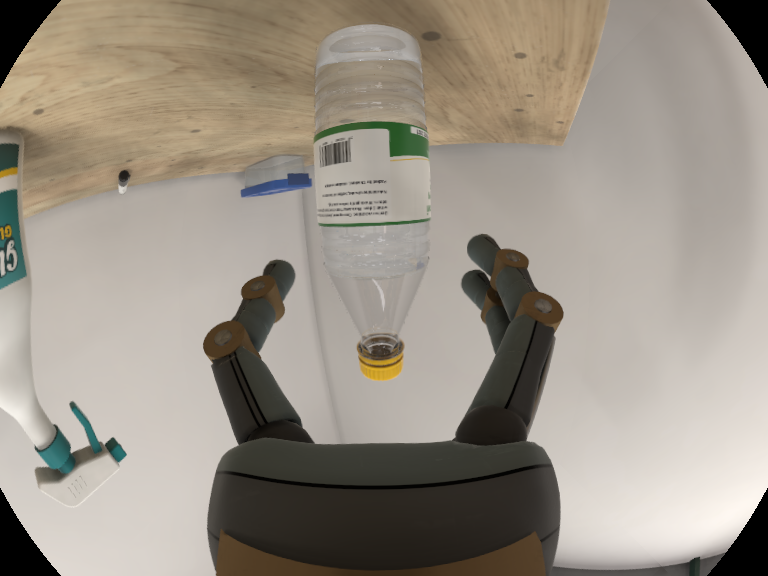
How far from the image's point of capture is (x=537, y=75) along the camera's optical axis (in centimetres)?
12.0

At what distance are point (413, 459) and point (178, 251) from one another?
620 millimetres

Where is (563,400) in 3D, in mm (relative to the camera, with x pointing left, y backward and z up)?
(-420, -470, -263)

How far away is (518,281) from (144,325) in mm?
644

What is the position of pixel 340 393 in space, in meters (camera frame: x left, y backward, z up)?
(0.165, -0.926, -0.401)

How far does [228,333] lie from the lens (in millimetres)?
75

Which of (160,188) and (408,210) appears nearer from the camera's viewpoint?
(408,210)

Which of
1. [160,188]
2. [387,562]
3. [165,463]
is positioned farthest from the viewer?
[165,463]

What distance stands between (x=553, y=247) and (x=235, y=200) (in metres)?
0.706

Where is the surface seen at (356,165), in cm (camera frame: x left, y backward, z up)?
(1.2, -10.8, 5.5)

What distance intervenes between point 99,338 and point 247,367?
1.933 ft

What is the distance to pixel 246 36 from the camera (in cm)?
7.6

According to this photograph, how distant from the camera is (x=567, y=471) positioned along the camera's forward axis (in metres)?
0.495

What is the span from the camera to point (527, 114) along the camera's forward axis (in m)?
0.207

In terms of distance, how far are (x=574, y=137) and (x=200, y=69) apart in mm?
524

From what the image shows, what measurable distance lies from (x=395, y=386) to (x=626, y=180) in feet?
2.546

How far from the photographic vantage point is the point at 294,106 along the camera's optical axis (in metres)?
0.197

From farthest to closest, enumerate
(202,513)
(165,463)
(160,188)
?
(202,513) > (165,463) > (160,188)

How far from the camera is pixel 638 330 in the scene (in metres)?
0.339

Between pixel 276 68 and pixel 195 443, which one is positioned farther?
pixel 195 443

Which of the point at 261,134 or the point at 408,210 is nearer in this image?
the point at 408,210

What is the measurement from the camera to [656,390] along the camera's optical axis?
322 mm

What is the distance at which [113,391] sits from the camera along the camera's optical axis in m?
0.312
